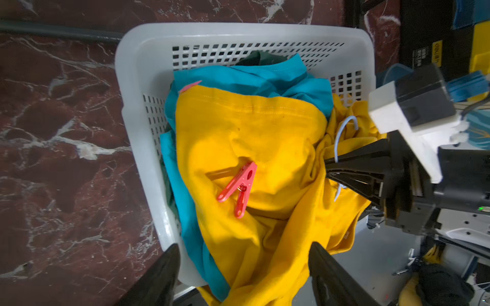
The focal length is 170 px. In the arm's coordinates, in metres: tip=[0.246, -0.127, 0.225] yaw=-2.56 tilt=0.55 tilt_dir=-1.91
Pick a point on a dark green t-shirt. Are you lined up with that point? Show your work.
Dark green t-shirt: at (257, 56)
Going straight down, the gripper lands at: (209, 197)
Error right in the picture ≈ 0.080 m
Error up in the picture ≈ 0.145 m
Picture right, in the arm's axes = (cos(yaw), sin(yaw)) = (cos(-2.56), sin(-2.56)) = (-0.836, -0.549)
Picture up, in the arm's axes = (-sin(yaw), cos(yaw)) = (0.549, -0.836)
Move = error right × picture right + error up × picture up = 0.080 × (-0.836, -0.549) + 0.145 × (0.549, -0.836) = (0.013, -0.165) m
New position = tip + move = (0.246, -0.127) + (0.013, -0.165) = (0.259, -0.292) m
Length of the move = √(0.013² + (-0.165)²) = 0.166 m
Lined up (within 0.02 m)? 0.166 ≥ 0.02, so no
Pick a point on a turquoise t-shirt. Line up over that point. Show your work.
Turquoise t-shirt: at (251, 79)
Going straight down, the gripper lands at: (209, 197)
Error right in the picture ≈ 0.073 m
Error up in the picture ≈ 0.118 m
Picture right, in the arm's axes = (cos(yaw), sin(yaw)) = (cos(-2.56), sin(-2.56)) = (-0.836, -0.549)
Picture up, in the arm's axes = (-sin(yaw), cos(yaw)) = (0.549, -0.836)
Move = error right × picture right + error up × picture up = 0.073 × (-0.836, -0.549) + 0.118 × (0.549, -0.836) = (0.004, -0.139) m
New position = tip + move = (0.246, -0.127) + (0.004, -0.139) = (0.250, -0.266) m
Length of the move = √(0.004² + (-0.139)²) = 0.139 m
Lined up before the move (within 0.02 m)? 0.139 ≥ 0.02, so no
